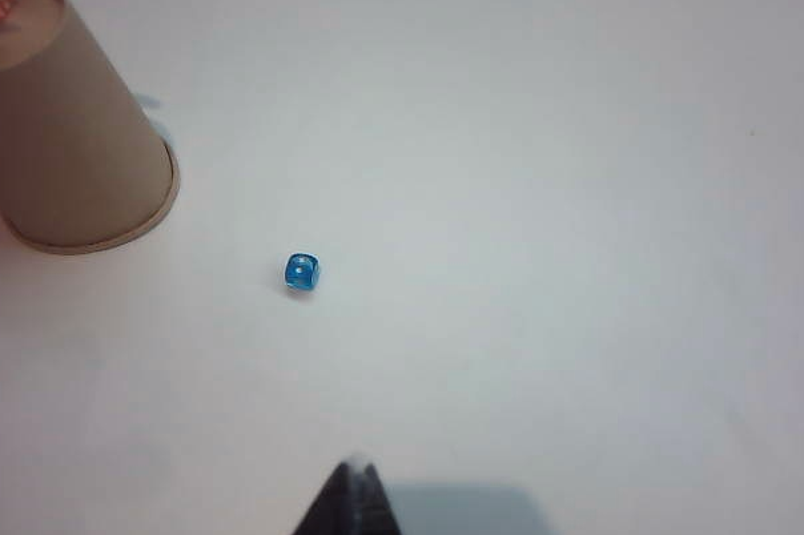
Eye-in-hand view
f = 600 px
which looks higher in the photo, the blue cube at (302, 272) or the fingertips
the blue cube at (302, 272)
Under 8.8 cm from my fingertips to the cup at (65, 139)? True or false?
false
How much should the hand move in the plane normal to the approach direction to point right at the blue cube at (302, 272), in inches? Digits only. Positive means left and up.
[1.5, -2.5]
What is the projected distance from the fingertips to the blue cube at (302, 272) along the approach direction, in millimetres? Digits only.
140
